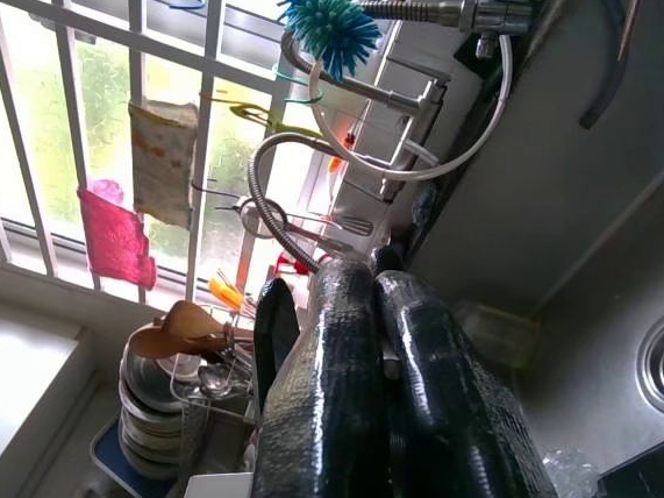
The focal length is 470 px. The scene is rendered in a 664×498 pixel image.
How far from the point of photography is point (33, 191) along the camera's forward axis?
2.785ft

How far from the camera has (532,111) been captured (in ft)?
1.69

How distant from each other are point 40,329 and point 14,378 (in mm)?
121

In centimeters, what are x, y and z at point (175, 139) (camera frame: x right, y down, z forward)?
(-24.1, -16.8, 71.4)

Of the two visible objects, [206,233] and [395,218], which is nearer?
[395,218]

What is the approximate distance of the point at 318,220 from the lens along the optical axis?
742 millimetres

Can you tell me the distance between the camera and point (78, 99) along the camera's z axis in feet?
2.35

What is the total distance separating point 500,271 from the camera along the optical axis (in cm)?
67.8

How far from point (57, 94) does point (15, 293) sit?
0.52m

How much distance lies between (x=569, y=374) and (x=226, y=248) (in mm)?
614

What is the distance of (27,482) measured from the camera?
3.299ft

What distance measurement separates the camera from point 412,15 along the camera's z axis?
14.46 inches

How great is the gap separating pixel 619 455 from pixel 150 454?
35.52 inches

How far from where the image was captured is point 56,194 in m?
0.91

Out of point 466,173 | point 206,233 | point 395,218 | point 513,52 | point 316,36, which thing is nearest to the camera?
point 316,36

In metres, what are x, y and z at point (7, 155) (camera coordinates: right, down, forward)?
(-0.611, -0.176, 0.877)

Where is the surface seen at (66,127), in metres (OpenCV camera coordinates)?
(-0.461, -0.211, 0.810)

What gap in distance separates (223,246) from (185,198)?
136 millimetres

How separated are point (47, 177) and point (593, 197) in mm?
928

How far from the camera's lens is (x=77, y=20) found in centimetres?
62.3

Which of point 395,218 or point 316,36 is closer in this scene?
point 316,36

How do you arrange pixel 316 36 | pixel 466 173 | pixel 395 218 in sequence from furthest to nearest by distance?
1. pixel 395 218
2. pixel 466 173
3. pixel 316 36

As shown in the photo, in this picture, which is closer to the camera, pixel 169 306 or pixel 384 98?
pixel 384 98
